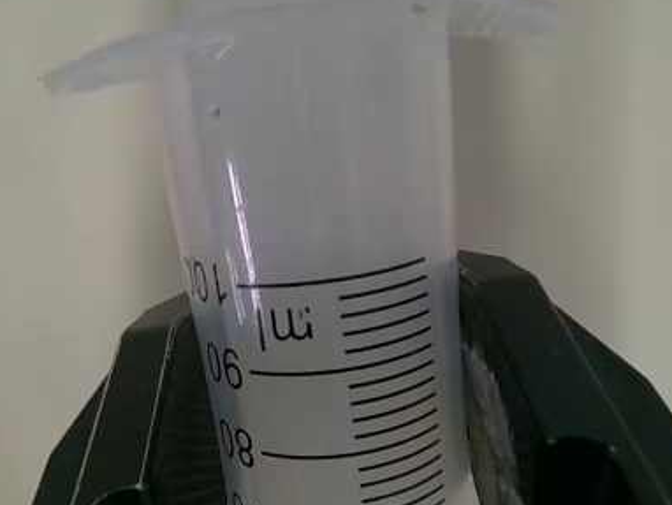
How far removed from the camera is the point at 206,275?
0.261ft

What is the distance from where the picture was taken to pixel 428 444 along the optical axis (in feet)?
0.27

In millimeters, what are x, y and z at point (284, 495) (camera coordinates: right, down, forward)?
(-6, 29, 83)

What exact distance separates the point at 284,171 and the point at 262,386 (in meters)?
0.03

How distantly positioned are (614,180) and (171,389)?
0.08 metres

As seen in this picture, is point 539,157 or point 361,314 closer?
point 361,314

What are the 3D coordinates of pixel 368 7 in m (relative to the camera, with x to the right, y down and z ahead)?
(0.003, -0.026, 0.075)

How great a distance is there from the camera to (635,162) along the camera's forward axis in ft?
0.37

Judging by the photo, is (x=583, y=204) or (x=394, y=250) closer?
(x=394, y=250)

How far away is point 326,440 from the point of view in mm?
80

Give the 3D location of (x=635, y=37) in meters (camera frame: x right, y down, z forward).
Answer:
(0.047, -0.034, 0.114)

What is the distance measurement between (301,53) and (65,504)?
0.05 metres

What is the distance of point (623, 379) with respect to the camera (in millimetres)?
68

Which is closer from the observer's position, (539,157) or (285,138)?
(285,138)

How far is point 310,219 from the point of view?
0.07 meters

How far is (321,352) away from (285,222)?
0.01 m

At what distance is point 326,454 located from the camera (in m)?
0.08

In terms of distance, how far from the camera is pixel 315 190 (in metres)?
0.07

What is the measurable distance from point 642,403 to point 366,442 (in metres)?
0.03

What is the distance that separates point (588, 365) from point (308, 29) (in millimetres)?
43

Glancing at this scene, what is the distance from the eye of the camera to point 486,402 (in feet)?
0.25
